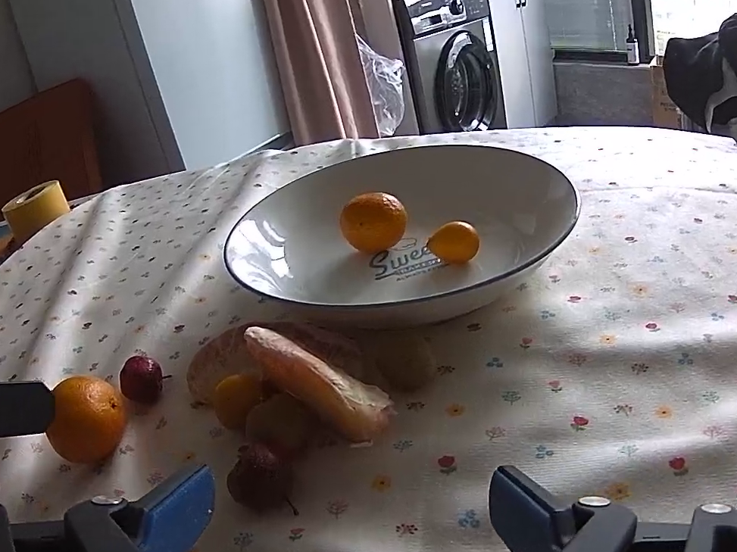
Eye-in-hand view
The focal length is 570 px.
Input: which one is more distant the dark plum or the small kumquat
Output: small kumquat
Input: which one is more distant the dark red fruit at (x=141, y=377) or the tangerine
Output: tangerine
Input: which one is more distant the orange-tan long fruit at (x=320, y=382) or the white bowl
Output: white bowl
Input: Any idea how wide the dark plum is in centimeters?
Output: 2.3
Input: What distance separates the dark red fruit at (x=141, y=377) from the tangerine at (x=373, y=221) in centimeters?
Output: 15.7
